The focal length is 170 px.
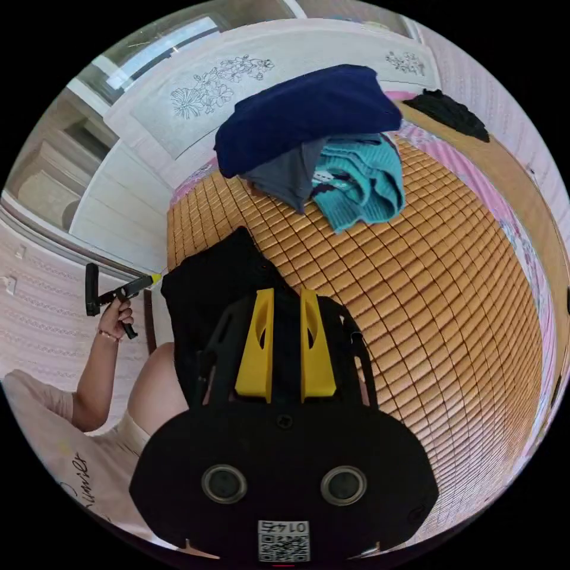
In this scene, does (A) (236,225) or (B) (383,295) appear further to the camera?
(A) (236,225)

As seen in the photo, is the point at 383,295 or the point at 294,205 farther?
the point at 294,205

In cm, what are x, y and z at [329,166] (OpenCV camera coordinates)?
(7.4, -21.4, 23.0)

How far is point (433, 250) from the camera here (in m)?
0.23

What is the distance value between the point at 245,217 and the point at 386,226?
0.31 m

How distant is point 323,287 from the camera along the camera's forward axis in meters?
0.28

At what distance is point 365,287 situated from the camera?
256 mm

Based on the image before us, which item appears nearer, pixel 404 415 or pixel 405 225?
pixel 404 415

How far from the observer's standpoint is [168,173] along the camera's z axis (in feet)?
2.04

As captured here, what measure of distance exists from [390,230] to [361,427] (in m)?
0.32

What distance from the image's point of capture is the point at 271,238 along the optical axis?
0.33m

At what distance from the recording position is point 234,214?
15.23 inches

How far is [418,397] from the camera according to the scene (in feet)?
0.61

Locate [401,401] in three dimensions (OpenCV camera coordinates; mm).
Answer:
(185, 173, 194)

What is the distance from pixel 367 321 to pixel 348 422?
0.23 metres

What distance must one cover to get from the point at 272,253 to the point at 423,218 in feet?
1.05

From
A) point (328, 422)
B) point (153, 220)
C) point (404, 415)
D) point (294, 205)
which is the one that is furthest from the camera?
point (153, 220)

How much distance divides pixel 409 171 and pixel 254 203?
40.6 centimetres

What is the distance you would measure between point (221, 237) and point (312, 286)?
257 mm

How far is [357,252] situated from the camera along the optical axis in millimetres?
274

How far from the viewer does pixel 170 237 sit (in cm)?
45.9

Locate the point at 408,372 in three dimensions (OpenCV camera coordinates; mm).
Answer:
(193, 126, 203)

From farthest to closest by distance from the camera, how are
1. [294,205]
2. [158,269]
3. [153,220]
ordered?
[158,269], [153,220], [294,205]
